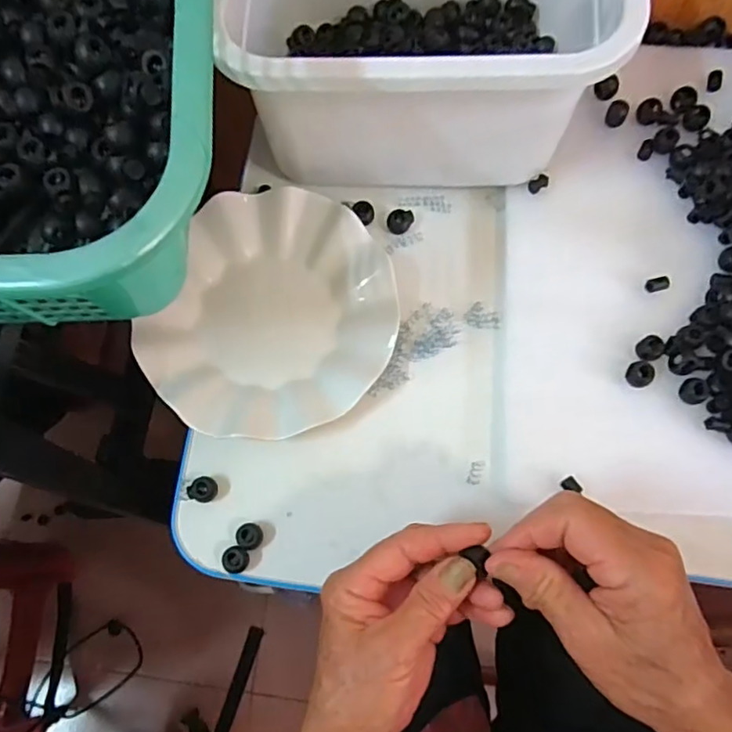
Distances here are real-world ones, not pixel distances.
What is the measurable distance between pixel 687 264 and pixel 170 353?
379 millimetres

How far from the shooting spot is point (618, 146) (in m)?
0.468

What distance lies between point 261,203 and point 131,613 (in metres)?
0.850

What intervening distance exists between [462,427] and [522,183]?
0.197 metres

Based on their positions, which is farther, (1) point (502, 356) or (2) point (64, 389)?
(2) point (64, 389)

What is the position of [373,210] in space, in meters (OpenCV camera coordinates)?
(0.004, -0.112, 0.452)

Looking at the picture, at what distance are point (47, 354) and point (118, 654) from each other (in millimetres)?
696

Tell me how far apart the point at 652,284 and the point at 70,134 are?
38.0 cm

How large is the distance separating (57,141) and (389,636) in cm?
31.1

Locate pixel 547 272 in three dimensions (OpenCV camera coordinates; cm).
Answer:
(13.2, -6.3, 43.5)

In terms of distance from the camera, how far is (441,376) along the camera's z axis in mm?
410

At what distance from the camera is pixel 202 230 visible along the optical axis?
1.411 ft

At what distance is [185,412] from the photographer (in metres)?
0.373

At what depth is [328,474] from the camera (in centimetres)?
38.2

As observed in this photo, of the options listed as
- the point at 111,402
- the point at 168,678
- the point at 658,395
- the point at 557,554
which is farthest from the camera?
the point at 168,678

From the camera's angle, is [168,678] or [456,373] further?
[168,678]

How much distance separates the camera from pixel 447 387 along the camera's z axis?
16.05 inches

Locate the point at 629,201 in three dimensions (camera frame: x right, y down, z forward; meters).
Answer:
(0.196, -0.117, 0.455)

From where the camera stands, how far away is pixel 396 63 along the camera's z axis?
0.344 metres

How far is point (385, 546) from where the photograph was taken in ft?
0.960

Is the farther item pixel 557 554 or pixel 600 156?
pixel 600 156

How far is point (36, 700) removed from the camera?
0.812 meters

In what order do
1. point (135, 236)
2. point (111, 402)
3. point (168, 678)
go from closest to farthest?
point (135, 236) < point (111, 402) < point (168, 678)
